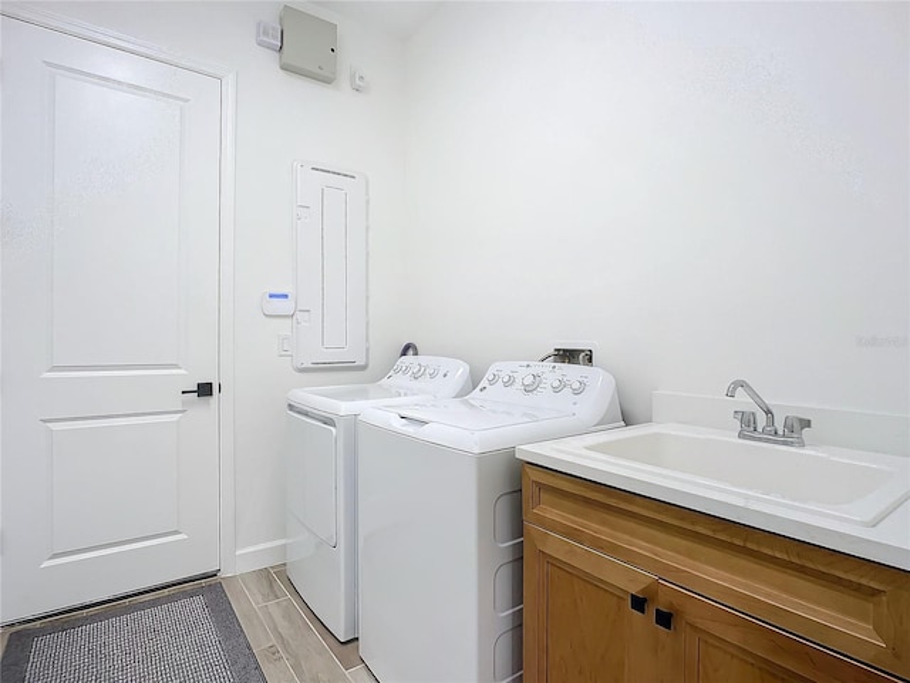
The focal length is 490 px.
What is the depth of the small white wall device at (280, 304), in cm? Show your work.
Endpoints: (261, 304), (294, 304)
Physical size ~ 16.8 cm
Size in pixels = 294 - 261 = 33 px
Depth = focal length * physical size / size in pixels = 490 * 16.8 / 33 = 249.5 cm
